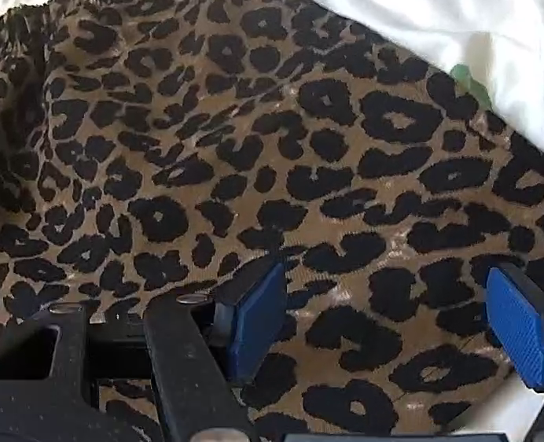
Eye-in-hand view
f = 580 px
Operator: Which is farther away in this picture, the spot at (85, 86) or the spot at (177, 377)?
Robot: spot at (85, 86)
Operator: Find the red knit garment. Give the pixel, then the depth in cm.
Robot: red knit garment not visible
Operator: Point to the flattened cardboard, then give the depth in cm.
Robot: not visible
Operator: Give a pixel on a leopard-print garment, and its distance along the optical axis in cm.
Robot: (183, 153), 28.7 cm
